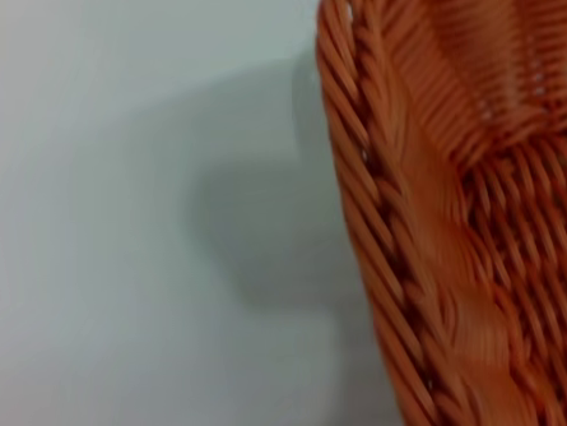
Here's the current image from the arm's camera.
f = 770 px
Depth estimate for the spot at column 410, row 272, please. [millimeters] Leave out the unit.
167
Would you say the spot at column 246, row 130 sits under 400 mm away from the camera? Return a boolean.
True
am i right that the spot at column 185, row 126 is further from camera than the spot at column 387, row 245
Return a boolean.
True
